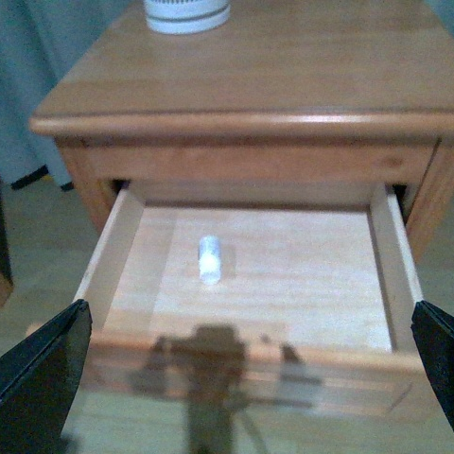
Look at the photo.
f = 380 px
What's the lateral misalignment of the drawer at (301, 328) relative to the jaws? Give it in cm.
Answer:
right: 8.9 centimetres
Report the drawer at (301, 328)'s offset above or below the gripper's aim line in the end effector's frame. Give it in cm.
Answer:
down: 25.2 centimetres
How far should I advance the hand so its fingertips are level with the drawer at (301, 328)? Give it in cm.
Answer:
25.2 centimetres
